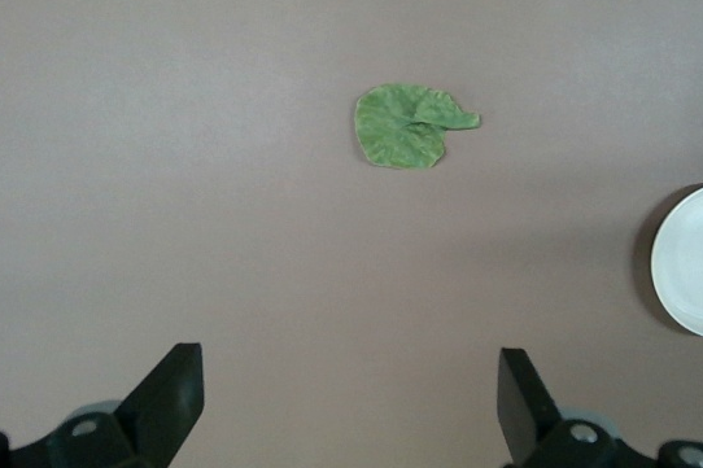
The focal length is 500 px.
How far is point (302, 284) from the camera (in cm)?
63.1
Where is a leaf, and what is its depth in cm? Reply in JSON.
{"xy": [402, 119], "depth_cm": 60.6}
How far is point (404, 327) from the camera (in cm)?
63.7
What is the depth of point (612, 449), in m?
0.10
